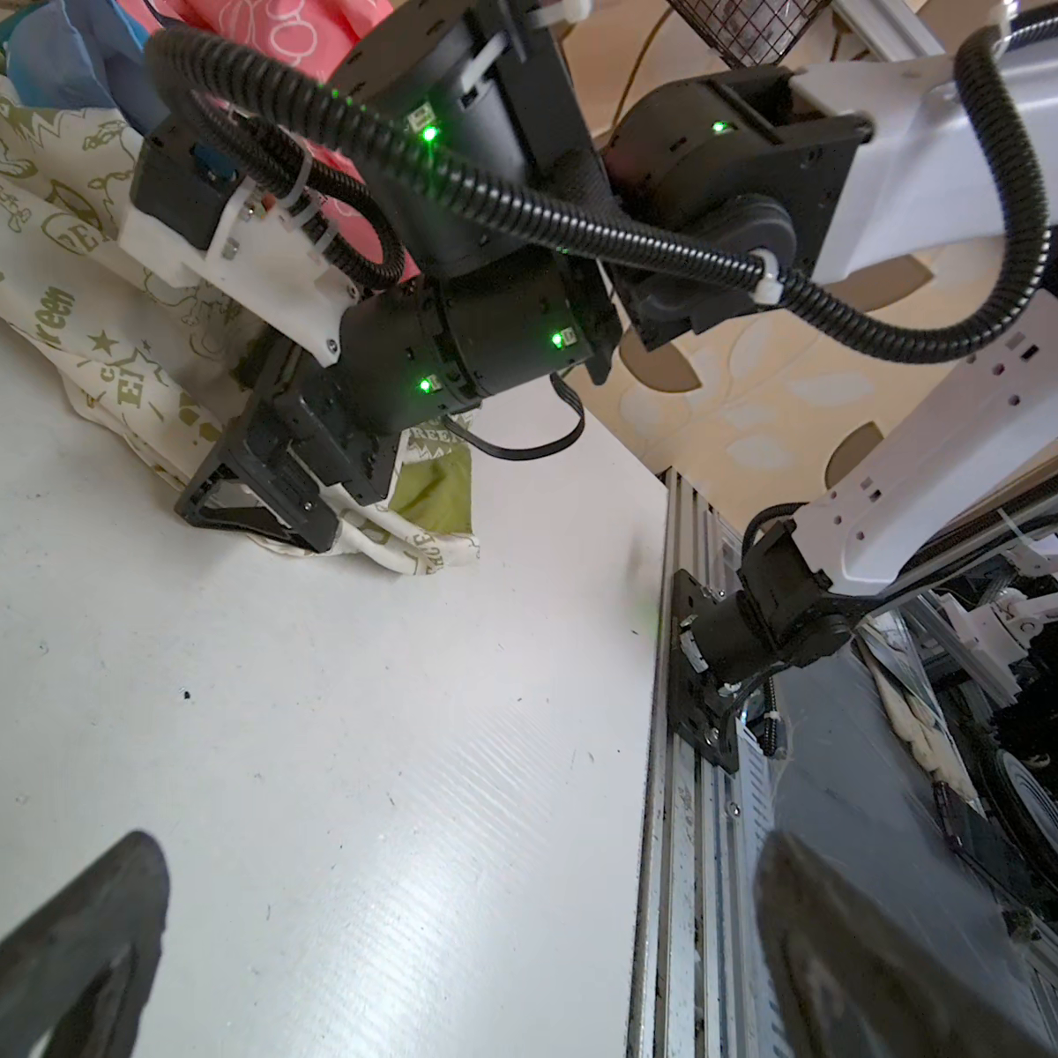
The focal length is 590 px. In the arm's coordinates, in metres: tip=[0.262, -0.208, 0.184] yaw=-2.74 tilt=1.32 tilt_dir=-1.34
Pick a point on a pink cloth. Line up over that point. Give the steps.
Pink cloth: pixel (298, 38)
Where the gripper would land: (170, 1037)
Offset right in the picture ≈ -0.108 m (measured parallel to the ground, though from here the point appears right of the landing spot)
Offset up in the picture ≈ 0.410 m
Picture right, in the arm's axes = (cos(yaw), sin(yaw)) = (cos(-2.74), sin(-2.74)) = (-0.920, -0.391)
Picture up, in the arm's axes = (-sin(yaw), cos(yaw)) = (0.391, -0.920)
Move = offset right × picture right + offset up × picture up = -0.108 × (-0.920, -0.391) + 0.410 × (0.391, -0.920) = (0.260, -0.335) m
New position = tip + move = (0.262, -0.208) + (0.260, -0.335) = (0.522, -0.543) m
Length of the move = √(0.260² + (-0.335)²) = 0.424 m
Already lined up (within 0.02 m)? 0.424 ≥ 0.02, so no
